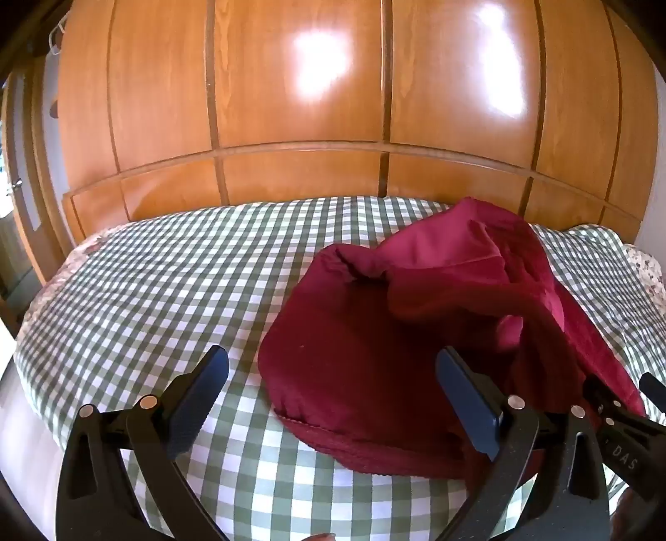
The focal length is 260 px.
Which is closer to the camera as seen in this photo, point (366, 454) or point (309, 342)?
point (366, 454)

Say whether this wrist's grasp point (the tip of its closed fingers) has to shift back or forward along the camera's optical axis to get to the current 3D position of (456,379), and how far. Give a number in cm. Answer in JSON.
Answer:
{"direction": "back", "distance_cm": 4.5}

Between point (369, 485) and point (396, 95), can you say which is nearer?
point (369, 485)

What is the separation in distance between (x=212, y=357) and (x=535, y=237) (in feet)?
1.773

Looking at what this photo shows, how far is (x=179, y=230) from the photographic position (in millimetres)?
471

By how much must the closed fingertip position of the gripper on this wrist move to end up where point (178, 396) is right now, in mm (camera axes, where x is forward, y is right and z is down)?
(-64, -49, 3)

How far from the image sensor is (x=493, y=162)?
48.0cm

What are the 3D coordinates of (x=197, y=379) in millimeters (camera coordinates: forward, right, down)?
(77, -47, 35)

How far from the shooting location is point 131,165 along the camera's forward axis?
504 millimetres

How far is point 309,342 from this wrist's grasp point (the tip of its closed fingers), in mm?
106

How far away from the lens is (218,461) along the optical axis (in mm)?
155

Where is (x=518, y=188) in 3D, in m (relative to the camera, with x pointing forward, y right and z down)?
(0.506, 0.478, -0.233)

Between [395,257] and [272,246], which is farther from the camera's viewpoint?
[272,246]

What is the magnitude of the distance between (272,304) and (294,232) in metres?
0.176

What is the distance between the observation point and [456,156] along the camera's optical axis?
1.596 ft

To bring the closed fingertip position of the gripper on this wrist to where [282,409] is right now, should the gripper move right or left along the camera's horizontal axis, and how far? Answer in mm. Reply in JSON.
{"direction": "left", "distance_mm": 41}

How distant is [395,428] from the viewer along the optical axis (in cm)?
17.5

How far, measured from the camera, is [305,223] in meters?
0.470

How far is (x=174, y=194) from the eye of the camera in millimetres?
569

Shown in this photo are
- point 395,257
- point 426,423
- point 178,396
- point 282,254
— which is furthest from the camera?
point 282,254

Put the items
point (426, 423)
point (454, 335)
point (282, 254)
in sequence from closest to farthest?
point (426, 423)
point (454, 335)
point (282, 254)

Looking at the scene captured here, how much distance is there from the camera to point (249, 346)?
0.264 metres

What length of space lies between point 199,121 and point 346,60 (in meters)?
0.353

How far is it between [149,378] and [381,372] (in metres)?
0.250

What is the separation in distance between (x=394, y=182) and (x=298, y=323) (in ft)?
1.408

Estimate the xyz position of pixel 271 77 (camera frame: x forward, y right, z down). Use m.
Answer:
(0.404, -0.127, -0.420)

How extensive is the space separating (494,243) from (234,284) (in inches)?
16.37
